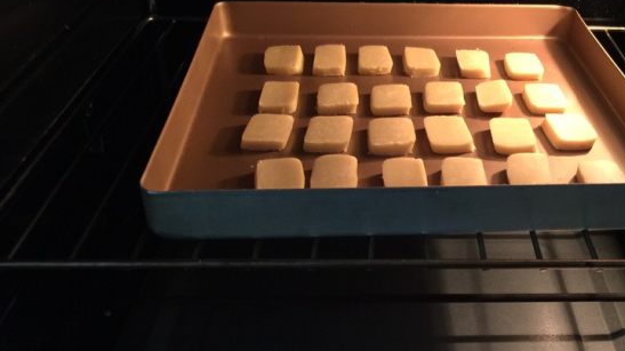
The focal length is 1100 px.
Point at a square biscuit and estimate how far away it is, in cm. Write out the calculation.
Pixel: (569, 132)
Endpoints: (542, 124), (597, 138)
Size in the image = √((597 − 542)² + (138 − 124)²) = 57 px
True size ≈ 3.1 cm
Distance from the camera = focal length × true size / size in the image = 1100 × 3.1 / 57 = 59.8 cm
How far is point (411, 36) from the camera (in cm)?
67.3
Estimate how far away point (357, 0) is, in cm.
66.9
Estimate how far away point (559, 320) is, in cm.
63.6
